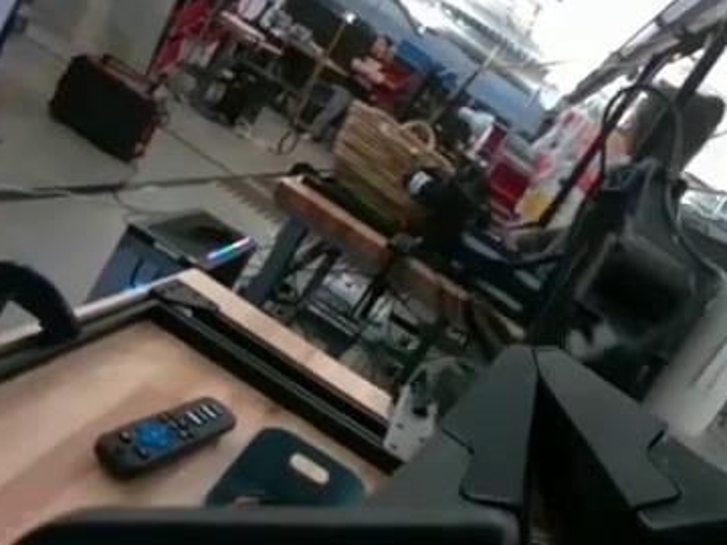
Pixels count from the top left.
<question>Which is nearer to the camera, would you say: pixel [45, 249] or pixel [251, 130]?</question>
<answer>pixel [45, 249]</answer>
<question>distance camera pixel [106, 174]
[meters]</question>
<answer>3.72</answer>
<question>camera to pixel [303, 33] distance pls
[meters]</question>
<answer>5.45</answer>
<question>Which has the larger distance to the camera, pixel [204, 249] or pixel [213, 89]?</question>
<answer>pixel [213, 89]</answer>
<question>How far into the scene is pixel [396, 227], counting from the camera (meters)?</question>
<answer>1.96</answer>
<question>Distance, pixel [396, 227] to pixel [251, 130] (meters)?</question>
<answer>4.40</answer>
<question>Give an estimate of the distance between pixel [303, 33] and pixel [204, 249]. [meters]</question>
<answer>3.94</answer>
